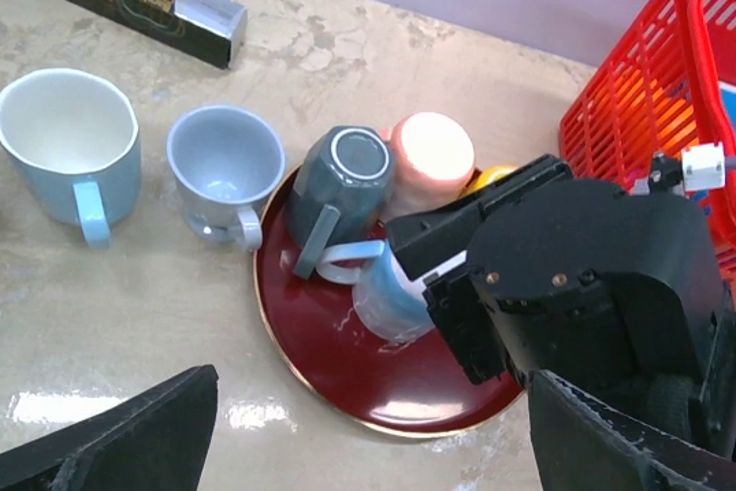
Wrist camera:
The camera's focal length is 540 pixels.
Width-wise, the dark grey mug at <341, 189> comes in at 7.3 cm.
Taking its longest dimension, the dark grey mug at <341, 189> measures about 13.2 cm.
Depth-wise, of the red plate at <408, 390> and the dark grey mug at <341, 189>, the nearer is the dark grey mug.
